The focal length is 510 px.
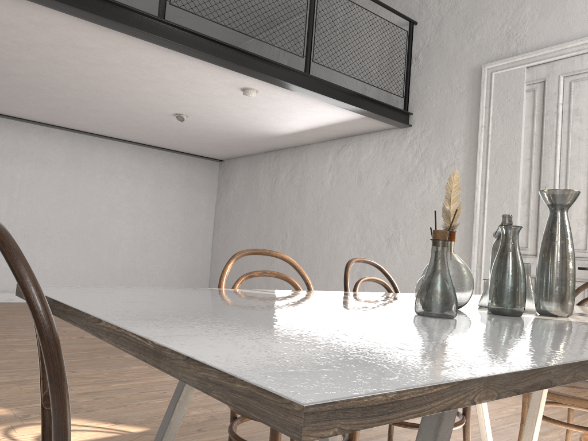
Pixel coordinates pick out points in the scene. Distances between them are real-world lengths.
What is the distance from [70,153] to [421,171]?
16.3ft

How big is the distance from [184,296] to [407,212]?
4607 mm

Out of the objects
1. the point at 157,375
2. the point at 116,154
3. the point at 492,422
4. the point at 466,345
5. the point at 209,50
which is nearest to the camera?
the point at 466,345

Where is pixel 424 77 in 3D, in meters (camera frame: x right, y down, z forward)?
(1.43, -1.63, 5.62)

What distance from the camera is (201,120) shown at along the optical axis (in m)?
6.17

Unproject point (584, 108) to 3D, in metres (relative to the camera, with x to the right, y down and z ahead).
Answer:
(2.47, -0.98, 4.32)

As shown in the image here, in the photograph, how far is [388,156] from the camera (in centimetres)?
591

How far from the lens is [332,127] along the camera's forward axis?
19.8 ft

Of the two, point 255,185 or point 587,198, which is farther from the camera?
point 255,185

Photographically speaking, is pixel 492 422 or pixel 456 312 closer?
pixel 456 312

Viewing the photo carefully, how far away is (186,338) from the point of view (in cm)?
67

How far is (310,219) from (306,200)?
28 cm

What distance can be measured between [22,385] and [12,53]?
289cm

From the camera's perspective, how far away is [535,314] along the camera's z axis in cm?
157

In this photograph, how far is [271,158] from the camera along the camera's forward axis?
7694 mm

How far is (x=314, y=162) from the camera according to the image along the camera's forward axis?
6.92 meters

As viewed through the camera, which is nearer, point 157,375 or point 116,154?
point 157,375

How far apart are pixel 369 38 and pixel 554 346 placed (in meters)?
6.04

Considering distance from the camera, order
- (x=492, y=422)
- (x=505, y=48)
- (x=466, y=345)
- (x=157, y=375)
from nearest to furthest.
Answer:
(x=466, y=345), (x=492, y=422), (x=157, y=375), (x=505, y=48)

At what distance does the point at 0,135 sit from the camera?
267 inches

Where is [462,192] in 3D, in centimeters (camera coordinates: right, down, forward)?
(169, -33, 510)

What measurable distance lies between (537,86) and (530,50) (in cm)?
35

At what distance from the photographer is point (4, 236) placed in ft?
2.40
